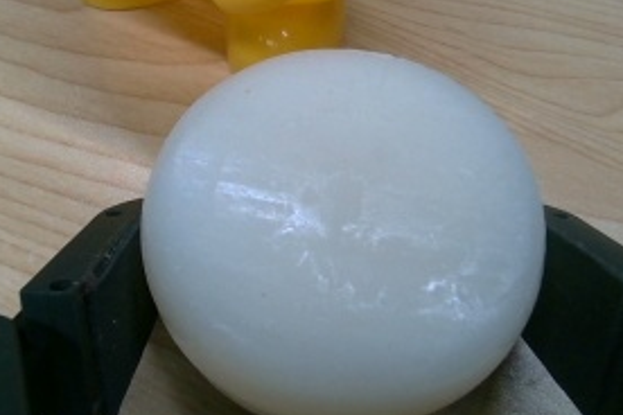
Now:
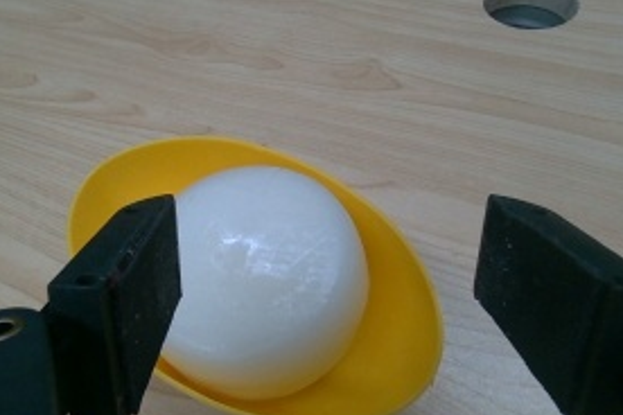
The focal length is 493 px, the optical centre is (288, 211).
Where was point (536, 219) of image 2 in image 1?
on the gripper
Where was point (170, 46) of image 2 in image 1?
out of view
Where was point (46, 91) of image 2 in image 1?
out of view
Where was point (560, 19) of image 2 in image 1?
out of view
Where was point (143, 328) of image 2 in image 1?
on the gripper
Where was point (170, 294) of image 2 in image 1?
on the gripper
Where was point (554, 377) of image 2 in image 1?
on the gripper
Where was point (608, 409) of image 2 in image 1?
on the gripper
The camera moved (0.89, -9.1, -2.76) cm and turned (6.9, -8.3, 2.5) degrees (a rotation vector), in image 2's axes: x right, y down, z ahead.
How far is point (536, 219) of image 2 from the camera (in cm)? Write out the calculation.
Match in image 1: it moves with the camera, so can't triangulate
Depth ≈ 8.7 cm
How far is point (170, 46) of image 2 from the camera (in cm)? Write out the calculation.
Match in image 1: out of view, so can't triangulate
Depth ≈ 30.6 cm
